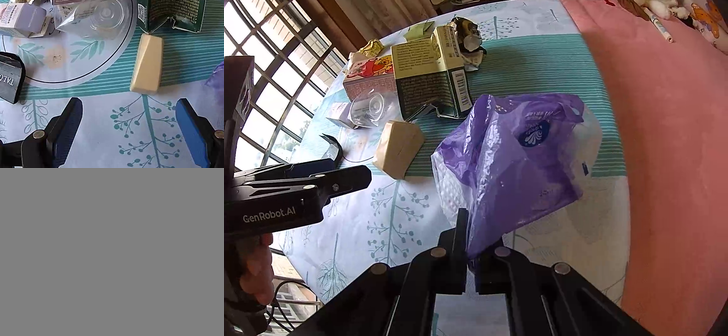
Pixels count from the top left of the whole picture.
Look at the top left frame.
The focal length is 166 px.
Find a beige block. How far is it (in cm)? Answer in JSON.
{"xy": [147, 64], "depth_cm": 14.7}
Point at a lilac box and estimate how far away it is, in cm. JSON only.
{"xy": [13, 19], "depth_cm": 15.6}
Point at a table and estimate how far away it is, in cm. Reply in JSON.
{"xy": [94, 145], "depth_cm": 16.0}
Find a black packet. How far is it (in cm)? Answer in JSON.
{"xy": [3, 77], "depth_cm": 16.3}
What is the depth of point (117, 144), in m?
0.16
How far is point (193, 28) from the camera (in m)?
0.18
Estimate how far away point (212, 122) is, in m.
0.17
